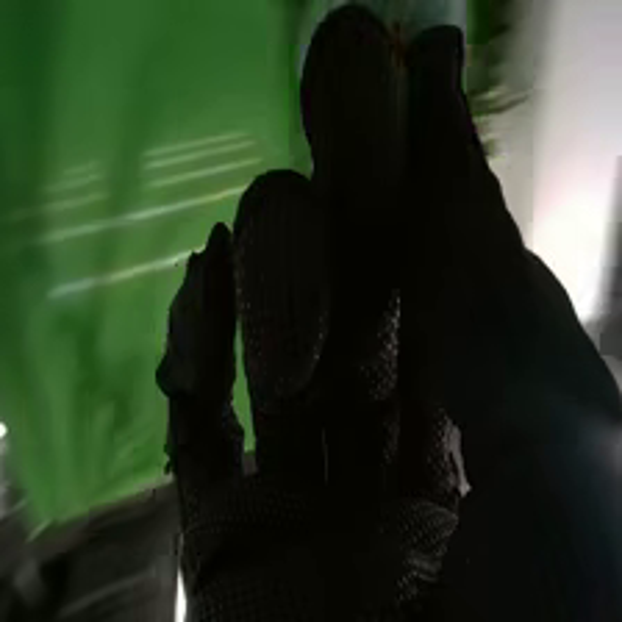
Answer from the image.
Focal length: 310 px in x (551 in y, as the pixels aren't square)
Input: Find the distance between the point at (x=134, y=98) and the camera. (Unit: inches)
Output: Depth: 41.0 inches.
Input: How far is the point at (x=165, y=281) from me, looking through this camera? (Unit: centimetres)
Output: I'd say 119.1 centimetres.
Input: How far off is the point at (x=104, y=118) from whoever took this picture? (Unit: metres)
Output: 1.024 metres from the camera.
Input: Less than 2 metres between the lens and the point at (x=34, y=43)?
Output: Yep.
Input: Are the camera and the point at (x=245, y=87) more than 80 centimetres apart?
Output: Yep.
